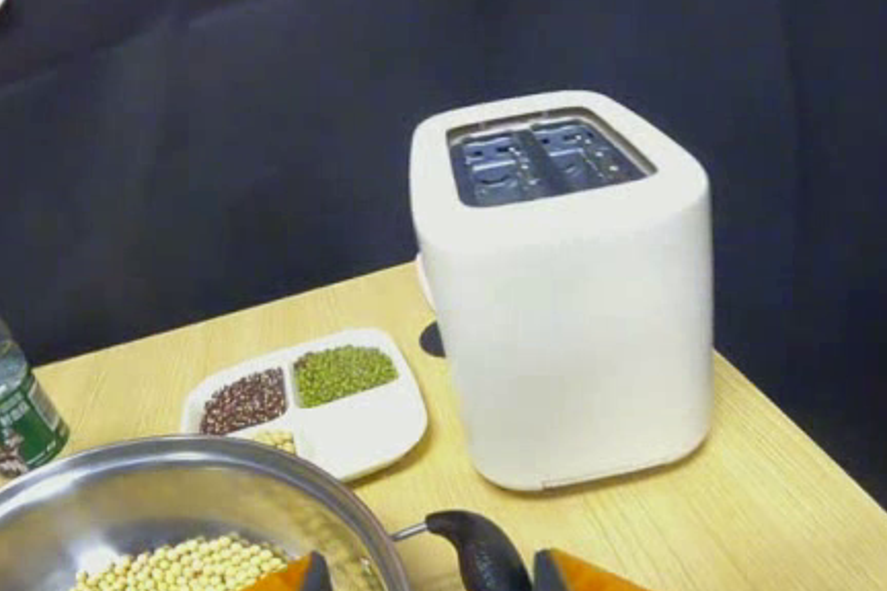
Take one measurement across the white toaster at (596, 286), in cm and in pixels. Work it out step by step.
True span ≈ 11.4 cm
Endpoints: (429, 305), (713, 273)
Apparent span = √((713 - 429)² + (305 - 273)²) = 286 px
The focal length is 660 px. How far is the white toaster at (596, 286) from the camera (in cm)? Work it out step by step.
Distance from the camera = focal length × true span / apparent span = 660 × 11.4 / 286 = 26.3 cm
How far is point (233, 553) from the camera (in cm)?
27.7
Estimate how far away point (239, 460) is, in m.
0.272
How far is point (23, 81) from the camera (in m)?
0.488
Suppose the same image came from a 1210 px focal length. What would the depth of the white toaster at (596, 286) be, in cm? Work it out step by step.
Distance from the camera = focal length × true span / apparent span = 1210 × 11.4 / 286 = 48.2 cm
